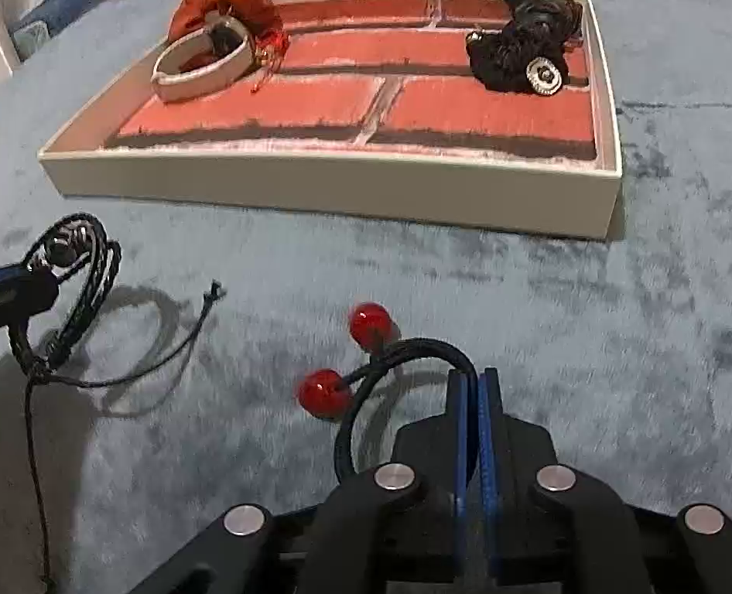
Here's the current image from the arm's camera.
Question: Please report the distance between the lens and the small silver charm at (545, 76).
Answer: 9.3 inches.

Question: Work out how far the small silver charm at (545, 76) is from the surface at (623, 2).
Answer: 7.9 inches.

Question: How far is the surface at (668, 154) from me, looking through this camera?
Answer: 7.7 inches.

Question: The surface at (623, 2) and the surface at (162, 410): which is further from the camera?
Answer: The surface at (623, 2).

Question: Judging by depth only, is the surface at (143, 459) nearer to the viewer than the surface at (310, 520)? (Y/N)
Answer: N.

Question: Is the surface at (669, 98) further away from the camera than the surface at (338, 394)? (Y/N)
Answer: Y.

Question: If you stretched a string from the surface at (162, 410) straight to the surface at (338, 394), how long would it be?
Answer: 2.8 inches.

